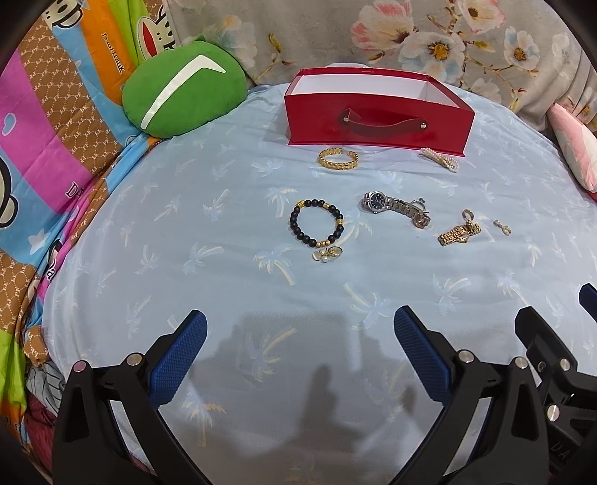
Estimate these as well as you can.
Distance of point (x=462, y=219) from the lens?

The depth is 234 mm.

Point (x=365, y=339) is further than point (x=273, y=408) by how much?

Approximately 27 mm.

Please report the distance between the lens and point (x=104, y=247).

Point (x=104, y=247) sits about 280 mm away.

